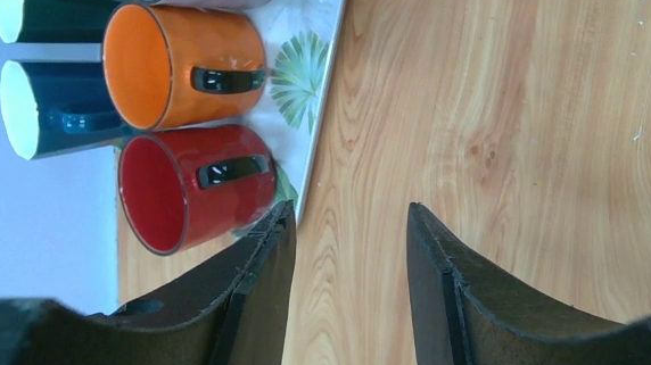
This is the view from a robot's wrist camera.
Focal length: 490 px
Prompt: To push the dark blue mug away from the gripper, which side of it should your hand go on, right or left, as seen from the camera?
Response: Right.

Prompt: Is the dark blue mug in the direction the gripper goes when it moves left in the camera image?
Response: Yes.

